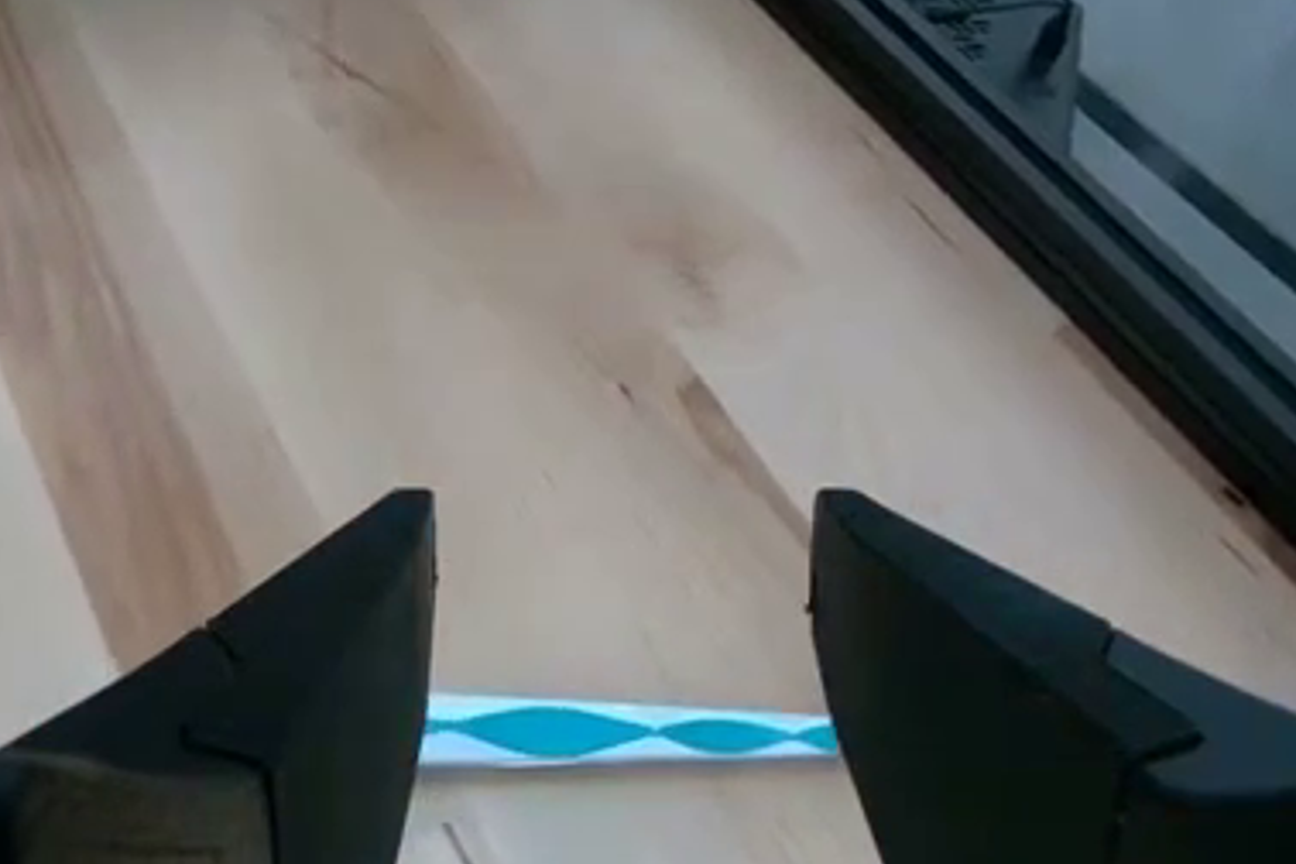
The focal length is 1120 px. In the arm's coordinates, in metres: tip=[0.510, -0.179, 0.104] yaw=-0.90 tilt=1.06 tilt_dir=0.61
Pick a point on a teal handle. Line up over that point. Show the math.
Teal handle: at (632, 735)
Where the gripper would land: (528, 834)
Gap right in the image ≈ 0.017 m
Gap up in the image ≈ 0.013 m
Image right, in the arm's axes = (cos(yaw), sin(yaw)) = (cos(-0.90), sin(-0.90)) = (0.622, -0.783)
Image up, in the arm's axes = (-sin(yaw), cos(yaw)) = (0.783, 0.622)
Move = gap right * image right + gap up * image up = 0.017 * (0.622, -0.783) + 0.013 * (0.783, 0.622) = (0.021, -0.005) m
New position = tip + move = (0.510, -0.179) + (0.021, -0.005) = (0.531, -0.184) m
Distance to move = sqrt(0.021^2 + (-0.005)^2) = 0.022 m
Lined up to begin with (within 0.02 m)? 0.022 >= 0.02, so no
